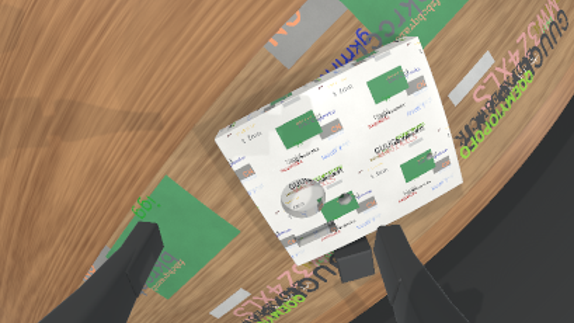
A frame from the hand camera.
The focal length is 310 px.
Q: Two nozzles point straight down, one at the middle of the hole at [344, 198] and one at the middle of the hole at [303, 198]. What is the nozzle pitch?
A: 32 mm
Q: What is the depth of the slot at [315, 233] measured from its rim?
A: 12 mm
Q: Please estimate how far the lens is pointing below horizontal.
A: 68 deg
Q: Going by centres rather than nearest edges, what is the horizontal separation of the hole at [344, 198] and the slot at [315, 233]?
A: 38 mm
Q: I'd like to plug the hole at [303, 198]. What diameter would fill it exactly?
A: 35 mm
